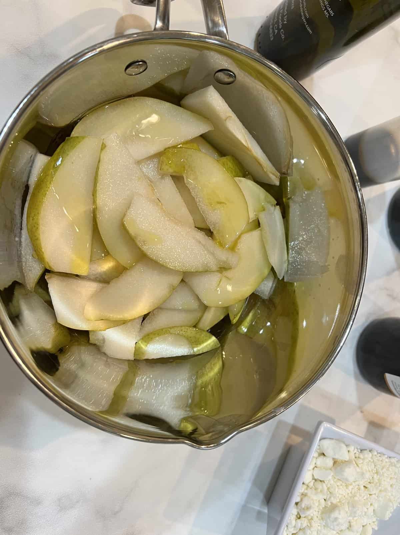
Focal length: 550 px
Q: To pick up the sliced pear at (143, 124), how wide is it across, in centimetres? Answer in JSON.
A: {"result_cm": 3.7}
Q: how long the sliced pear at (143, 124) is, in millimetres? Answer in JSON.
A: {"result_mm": 80}
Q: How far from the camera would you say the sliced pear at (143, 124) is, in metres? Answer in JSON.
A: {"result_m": 0.334}
